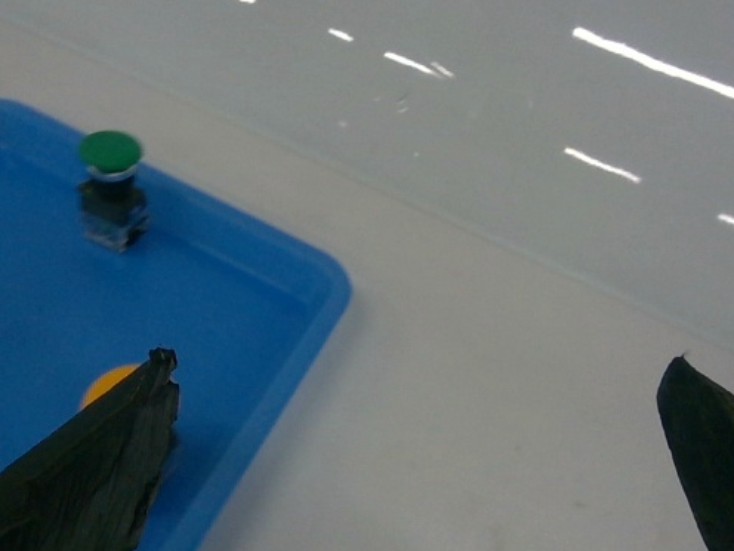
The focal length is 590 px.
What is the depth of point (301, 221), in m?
0.482
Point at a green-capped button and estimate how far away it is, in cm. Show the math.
Position in the image: (108, 150)
Endpoints: (79, 152), (141, 152)
Span in the image = 141 - 79 = 62 px
Physical span: about 3.6 cm
Distance = focal length * physical span / span in the image = 590 * 3.6 / 62 = 34.3 cm
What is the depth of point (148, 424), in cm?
8.8
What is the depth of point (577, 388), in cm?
43.1
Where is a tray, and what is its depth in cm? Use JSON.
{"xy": [6, 311], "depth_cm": 35.3}
